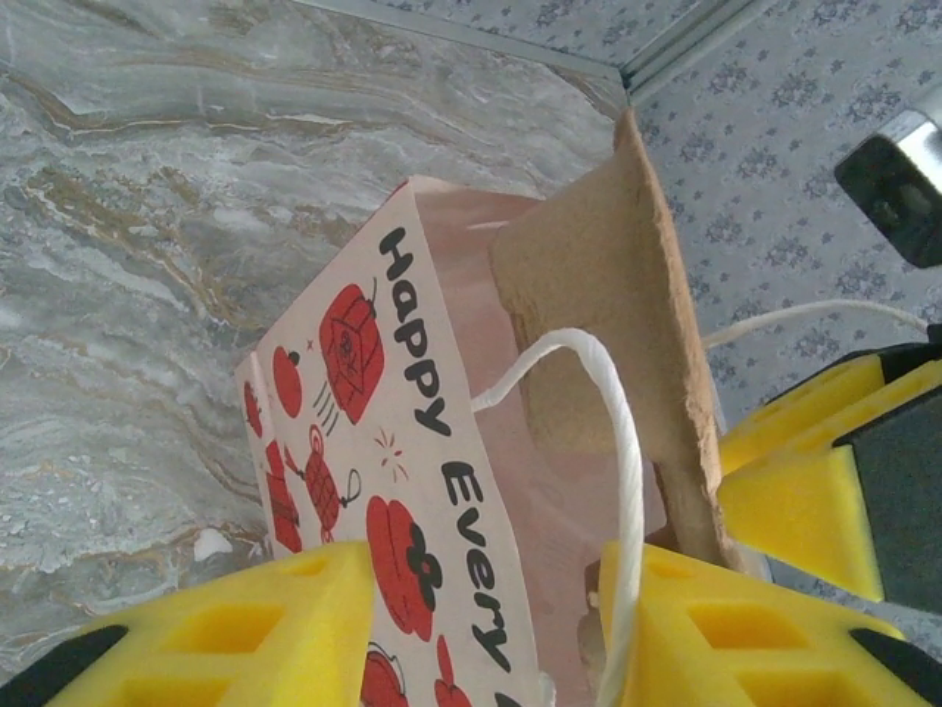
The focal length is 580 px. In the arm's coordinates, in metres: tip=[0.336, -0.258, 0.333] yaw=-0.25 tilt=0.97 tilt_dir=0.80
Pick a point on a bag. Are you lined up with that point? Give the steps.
Bag: pixel (486, 514)
Where the gripper would land if lowered vertically: (173, 565)
Error right in the picture ≈ 0.047 m
Error up in the picture ≈ 0.015 m
Picture right, in the arm's axes = (cos(yaw), sin(yaw)) = (cos(-0.25), sin(-0.25)) = (0.969, -0.247)
Picture up, in the arm's axes = (-sin(yaw), cos(yaw)) = (0.247, 0.969)
Move = error right * picture right + error up * picture up = 0.047 * (0.969, -0.247) + 0.015 * (0.247, 0.969) = (0.049, 0.003) m
New position = tip + move = (0.336, -0.258) + (0.049, 0.003) = (0.385, -0.255) m
Length of the move = sqrt(0.049^2 + 0.003^2) = 0.049 m
Lined up (within 0.02 m)? 0.049 >= 0.02, so no
